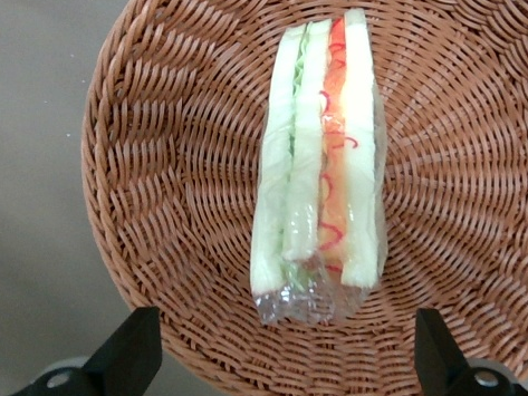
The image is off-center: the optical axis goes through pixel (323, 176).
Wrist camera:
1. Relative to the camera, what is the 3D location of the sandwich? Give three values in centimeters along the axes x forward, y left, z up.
(17.6, 0.1, 0.4)
